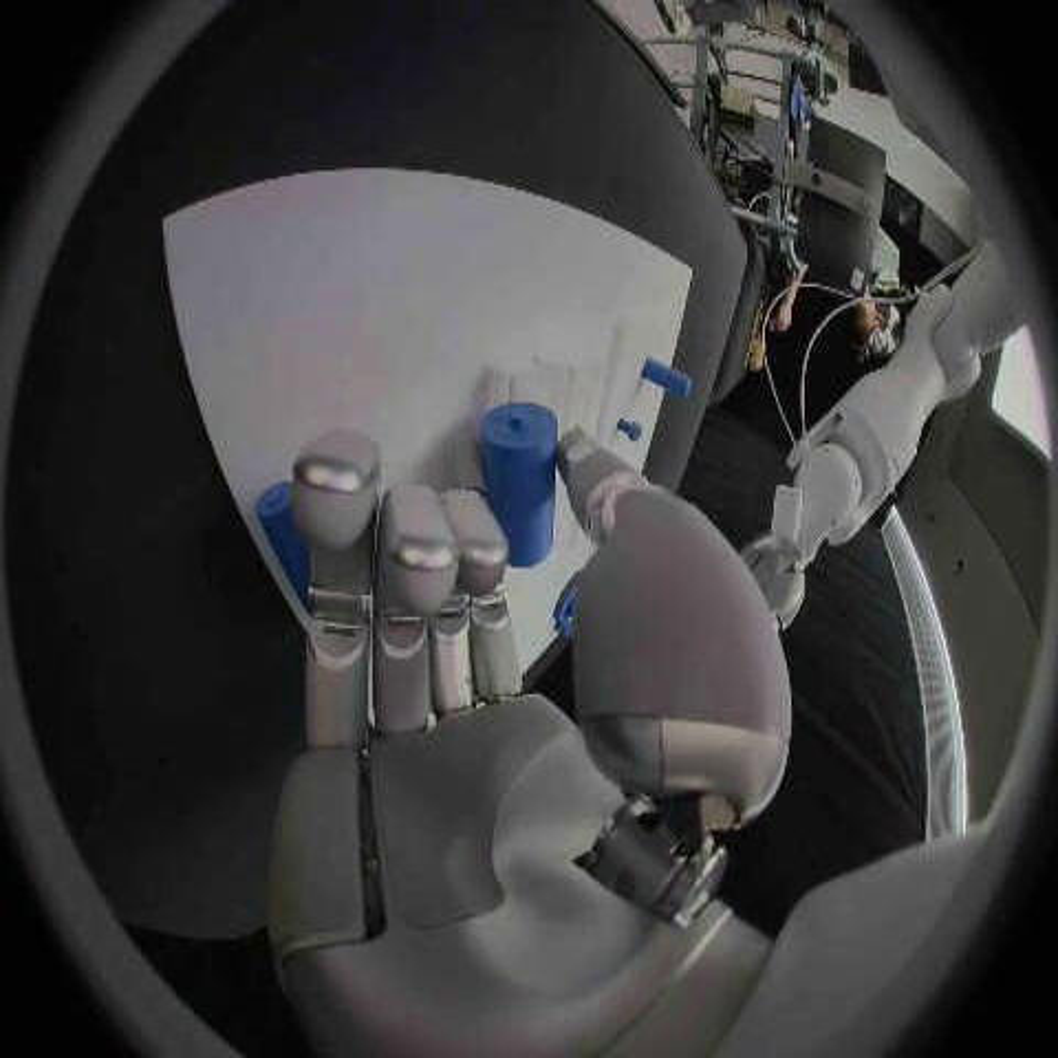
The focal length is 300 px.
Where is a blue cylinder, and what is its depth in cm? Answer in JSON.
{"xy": [274, 508], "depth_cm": 7.3}
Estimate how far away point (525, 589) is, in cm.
26.2
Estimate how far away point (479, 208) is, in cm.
9.3
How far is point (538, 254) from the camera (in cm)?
12.2
